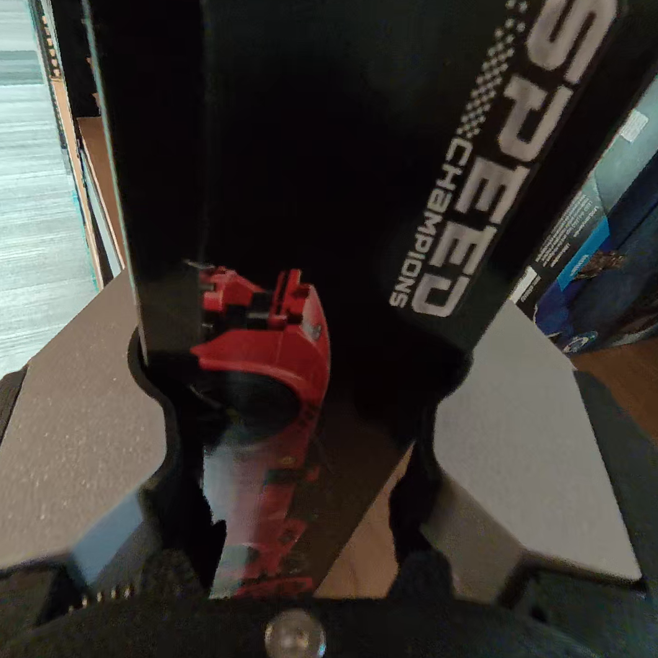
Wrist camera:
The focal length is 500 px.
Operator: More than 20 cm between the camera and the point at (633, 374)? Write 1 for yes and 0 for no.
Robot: 1
